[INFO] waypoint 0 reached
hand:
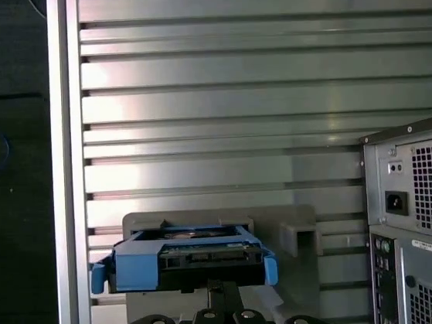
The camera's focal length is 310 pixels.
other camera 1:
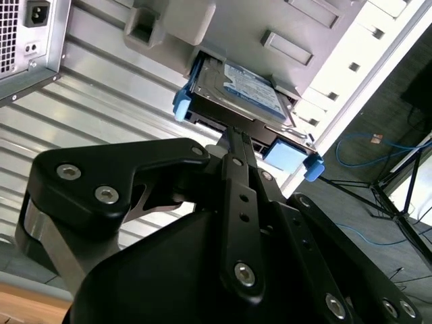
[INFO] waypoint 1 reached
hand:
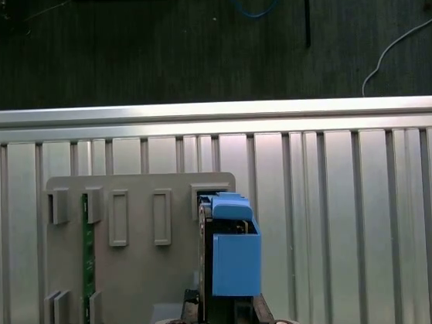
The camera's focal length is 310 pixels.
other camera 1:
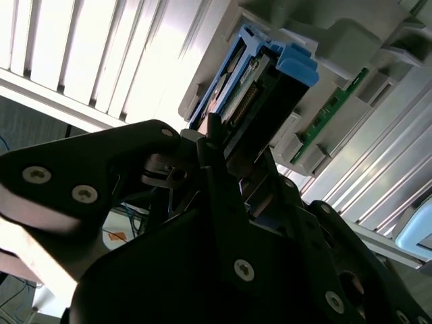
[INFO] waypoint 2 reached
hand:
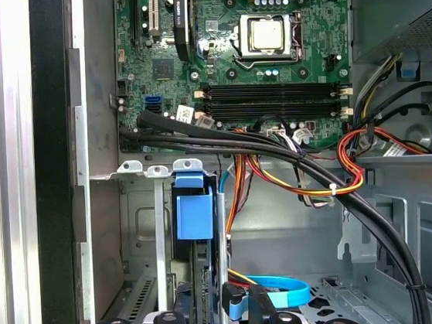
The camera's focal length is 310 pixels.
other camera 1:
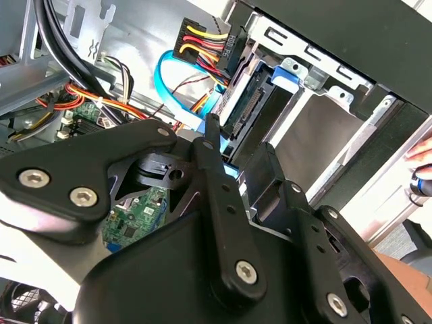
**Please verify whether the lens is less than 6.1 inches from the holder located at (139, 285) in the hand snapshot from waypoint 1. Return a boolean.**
false

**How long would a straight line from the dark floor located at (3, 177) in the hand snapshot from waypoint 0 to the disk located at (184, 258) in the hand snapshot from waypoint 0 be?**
48.6 inches

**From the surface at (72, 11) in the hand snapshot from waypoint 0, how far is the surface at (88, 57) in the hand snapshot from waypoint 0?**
2.3 inches

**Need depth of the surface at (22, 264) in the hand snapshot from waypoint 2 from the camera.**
12.9 inches

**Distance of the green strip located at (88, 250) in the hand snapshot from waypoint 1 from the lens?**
12.1 inches

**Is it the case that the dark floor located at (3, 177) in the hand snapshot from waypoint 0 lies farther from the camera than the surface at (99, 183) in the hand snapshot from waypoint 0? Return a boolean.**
true

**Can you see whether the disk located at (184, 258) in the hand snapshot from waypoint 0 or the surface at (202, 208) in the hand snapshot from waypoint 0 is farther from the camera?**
the surface at (202, 208) in the hand snapshot from waypoint 0

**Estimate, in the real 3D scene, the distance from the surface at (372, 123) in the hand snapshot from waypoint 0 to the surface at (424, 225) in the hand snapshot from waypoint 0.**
5.2 inches

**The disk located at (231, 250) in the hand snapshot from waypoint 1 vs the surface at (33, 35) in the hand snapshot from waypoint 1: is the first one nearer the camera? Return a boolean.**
true

